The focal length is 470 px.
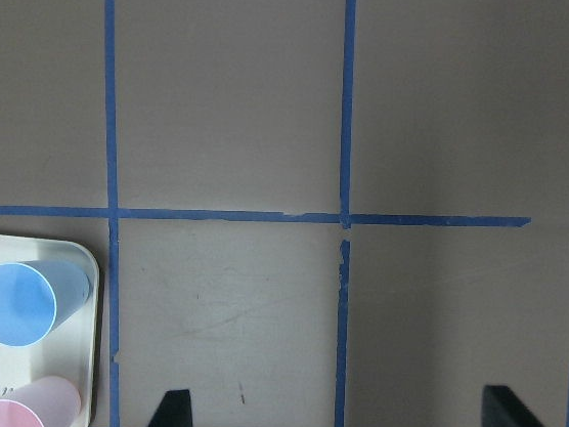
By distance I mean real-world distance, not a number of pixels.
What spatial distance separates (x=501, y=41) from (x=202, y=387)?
46.5 cm

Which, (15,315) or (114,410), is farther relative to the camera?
(114,410)

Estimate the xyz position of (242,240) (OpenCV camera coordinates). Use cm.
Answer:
(-4.4, 2.8, 49.0)

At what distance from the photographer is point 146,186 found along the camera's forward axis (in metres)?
0.493

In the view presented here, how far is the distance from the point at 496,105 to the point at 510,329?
0.226 m

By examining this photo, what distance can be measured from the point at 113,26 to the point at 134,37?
0.024 meters

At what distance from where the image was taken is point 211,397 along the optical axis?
19.77 inches

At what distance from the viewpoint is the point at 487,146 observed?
0.468 meters

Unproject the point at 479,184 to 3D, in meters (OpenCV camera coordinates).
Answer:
(0.195, -0.029, 0.471)

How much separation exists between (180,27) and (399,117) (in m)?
0.236

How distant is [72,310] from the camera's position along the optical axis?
458 millimetres

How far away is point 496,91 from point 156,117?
0.340 meters

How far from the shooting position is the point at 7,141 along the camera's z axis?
0.500 metres

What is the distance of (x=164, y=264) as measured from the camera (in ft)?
1.629

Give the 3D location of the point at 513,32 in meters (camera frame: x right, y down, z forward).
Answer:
(0.223, -0.176, 0.460)

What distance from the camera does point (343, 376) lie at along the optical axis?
49.1cm

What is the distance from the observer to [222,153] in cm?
48.6

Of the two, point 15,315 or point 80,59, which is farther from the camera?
point 80,59

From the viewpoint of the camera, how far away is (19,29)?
491 millimetres

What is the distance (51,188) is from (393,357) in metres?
0.396
